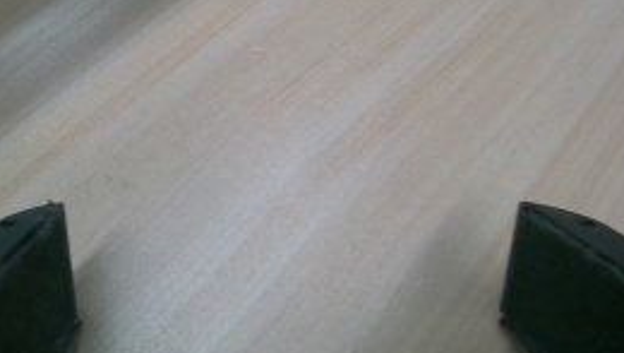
Distance from camera: which is greater, the spot at pixel (15, 298) or the spot at pixel (308, 18)?
spot at pixel (308, 18)
How far away from the viewer does the spot at pixel (104, 190) sit? Give it in inches.
4.3
does the camera sit more than 10 inches from the spot at pixel (596, 30)
Return a boolean.
false
I'd like the distance from the camera to the spot at pixel (620, 207). Give it in inches.
4.9
Let me know the depth of the spot at pixel (164, 171). Give it in inches.
4.5
How far does the camera sit from the spot at pixel (337, 159)? Give it in inches.
4.7
